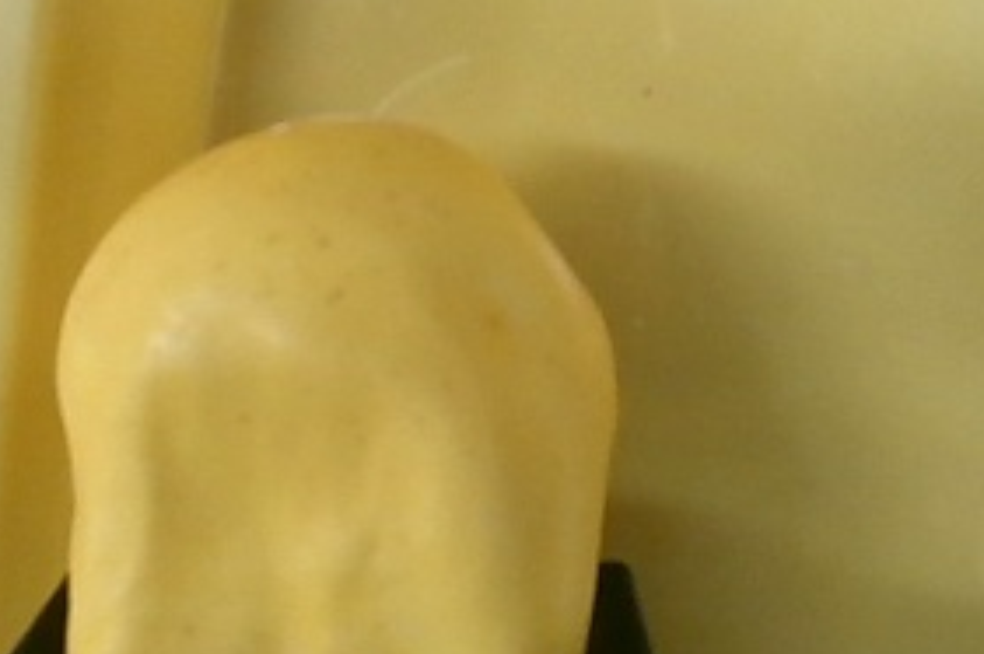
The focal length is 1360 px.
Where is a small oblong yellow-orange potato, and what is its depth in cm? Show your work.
Position in the image: (341, 393)
Endpoints: (71, 570), (596, 552)
Apparent size = √((596 − 71)² + (570 − 552)²) = 525 px
Actual size ≈ 4.6 cm
Distance from the camera = focal length × actual size ÷ apparent size = 1360 × 4.6 ÷ 525 = 11.9 cm
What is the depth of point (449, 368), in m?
0.114
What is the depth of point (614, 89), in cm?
16.8
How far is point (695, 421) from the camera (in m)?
0.172
